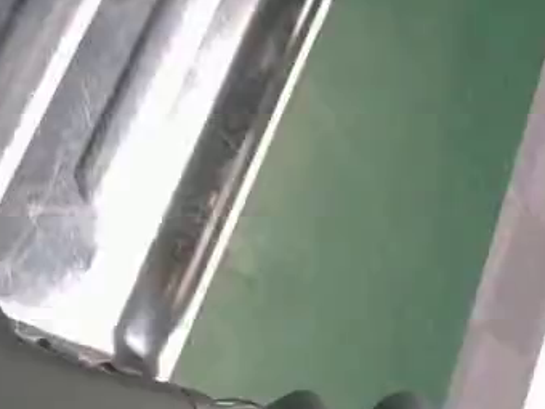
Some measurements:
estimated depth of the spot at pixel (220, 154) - 31 cm
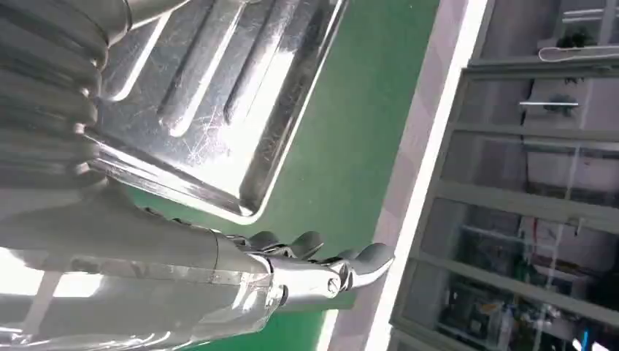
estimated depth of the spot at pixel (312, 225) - 49 cm
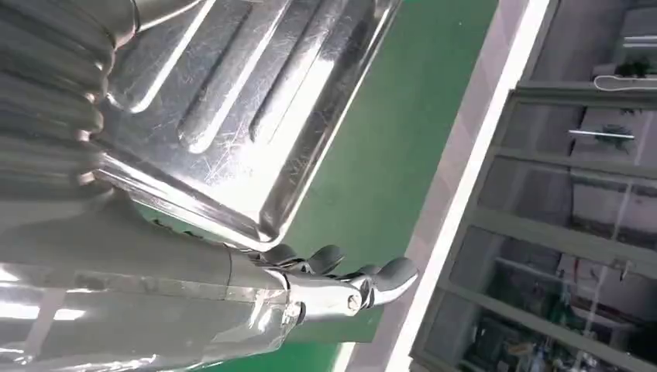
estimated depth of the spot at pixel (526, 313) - 220 cm
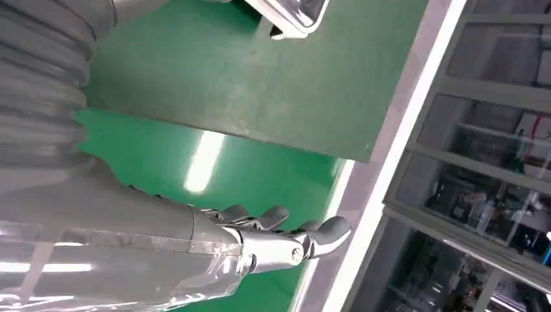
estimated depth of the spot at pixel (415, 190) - 256 cm
